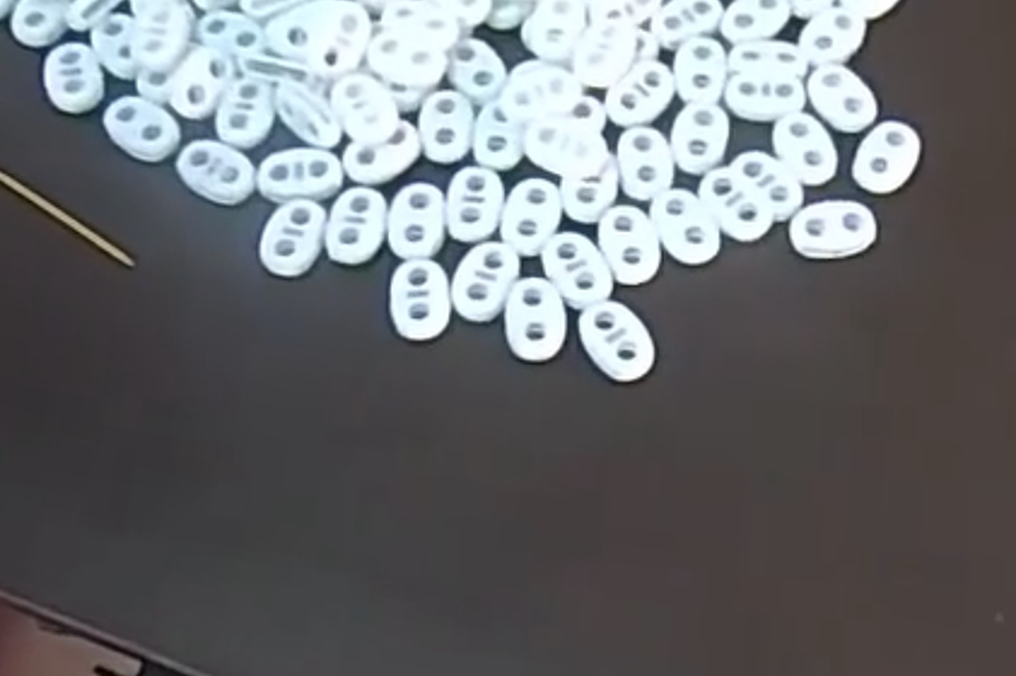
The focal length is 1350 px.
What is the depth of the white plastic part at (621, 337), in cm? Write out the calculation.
Edge pixels: (592, 305), (642, 380)
Real size ≈ 2.3 cm
Size in the image = √((642 - 592)² + (380 - 305)²) = 90 px
Distance = focal length · real size / size in the image = 1350 · 2.3 / 90 = 34.5 cm
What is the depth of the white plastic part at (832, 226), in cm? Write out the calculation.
Edge pixels: (787, 230), (877, 230)
Real size ≈ 2.4 cm
Size in the image = 877 - 787 = 90 px
Distance = focal length · real size / size in the image = 1350 · 2.4 / 90 = 36.0 cm
